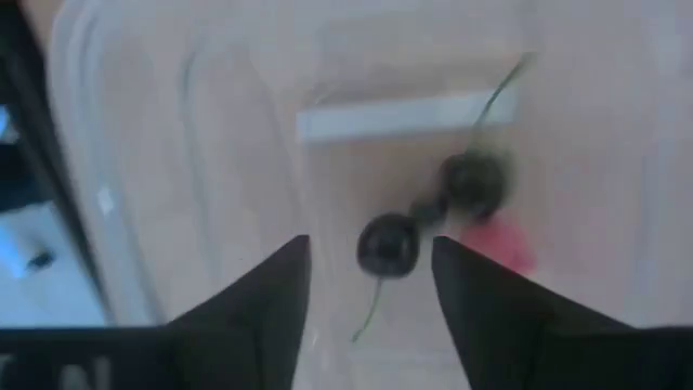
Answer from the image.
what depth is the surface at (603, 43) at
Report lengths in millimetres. Looking through the camera, the surface at (603, 43) is about 118 millimetres away.
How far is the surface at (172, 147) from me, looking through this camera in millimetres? The surface at (172, 147) is at a depth of 157 millimetres.
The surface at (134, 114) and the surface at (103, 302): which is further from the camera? Seen from the camera, of the surface at (134, 114) and the surface at (103, 302) the further one is the surface at (103, 302).
